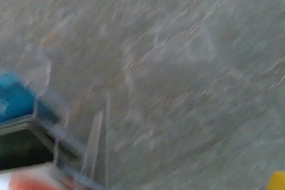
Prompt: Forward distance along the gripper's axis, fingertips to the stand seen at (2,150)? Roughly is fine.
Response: 12 centimetres

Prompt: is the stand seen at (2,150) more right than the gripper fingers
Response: nope

